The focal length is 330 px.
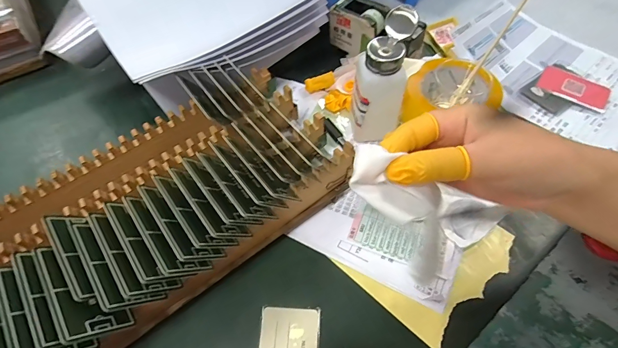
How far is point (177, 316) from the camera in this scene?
323 millimetres

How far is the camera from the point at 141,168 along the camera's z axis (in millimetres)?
325

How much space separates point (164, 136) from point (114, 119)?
0.547 feet

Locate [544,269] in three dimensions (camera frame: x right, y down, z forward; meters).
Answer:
(0.768, 0.312, 1.065)

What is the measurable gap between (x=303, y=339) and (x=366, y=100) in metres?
0.255

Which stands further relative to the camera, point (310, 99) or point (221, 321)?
point (310, 99)

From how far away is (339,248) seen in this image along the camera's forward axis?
0.353 meters

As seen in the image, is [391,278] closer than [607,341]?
Yes

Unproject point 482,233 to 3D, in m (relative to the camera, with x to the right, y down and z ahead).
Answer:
(0.188, 0.064, 0.354)

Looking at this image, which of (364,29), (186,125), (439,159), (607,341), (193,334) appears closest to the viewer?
(439,159)

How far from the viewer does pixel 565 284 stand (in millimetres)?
1019

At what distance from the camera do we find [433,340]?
304 millimetres

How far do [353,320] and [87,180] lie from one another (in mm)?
299

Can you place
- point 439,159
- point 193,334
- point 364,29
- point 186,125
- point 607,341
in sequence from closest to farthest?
point 439,159
point 193,334
point 186,125
point 364,29
point 607,341

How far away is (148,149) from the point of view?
0.343m

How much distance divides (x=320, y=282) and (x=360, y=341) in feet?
0.213

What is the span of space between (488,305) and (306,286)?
0.180m

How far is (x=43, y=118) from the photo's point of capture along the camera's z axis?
0.470m

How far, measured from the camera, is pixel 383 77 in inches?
14.02

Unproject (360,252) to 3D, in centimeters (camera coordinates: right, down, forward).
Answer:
(5.5, 8.4, 34.9)

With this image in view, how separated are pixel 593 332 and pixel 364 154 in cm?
117.5

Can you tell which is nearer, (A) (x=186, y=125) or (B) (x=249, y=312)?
(B) (x=249, y=312)

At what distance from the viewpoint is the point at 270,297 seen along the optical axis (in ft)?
1.083
